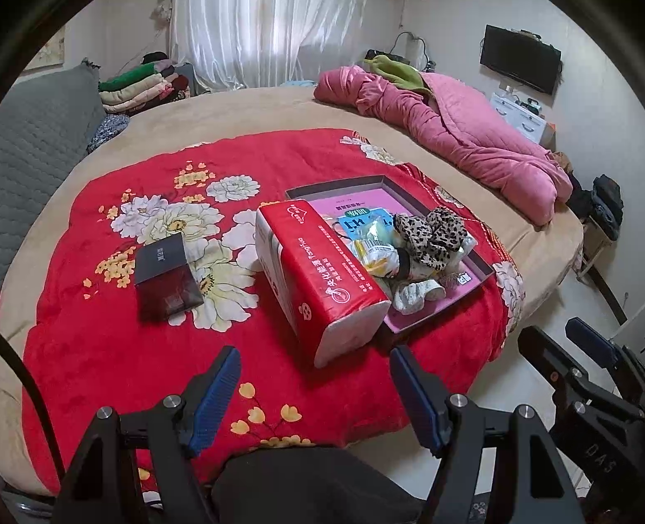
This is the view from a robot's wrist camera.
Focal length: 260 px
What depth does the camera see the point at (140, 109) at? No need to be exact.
119 cm
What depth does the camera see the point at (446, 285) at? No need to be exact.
33 cm
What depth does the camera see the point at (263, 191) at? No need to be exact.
48 cm
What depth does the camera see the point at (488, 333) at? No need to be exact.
30 cm
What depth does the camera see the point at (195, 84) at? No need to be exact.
184 cm
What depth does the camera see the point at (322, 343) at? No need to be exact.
21 cm
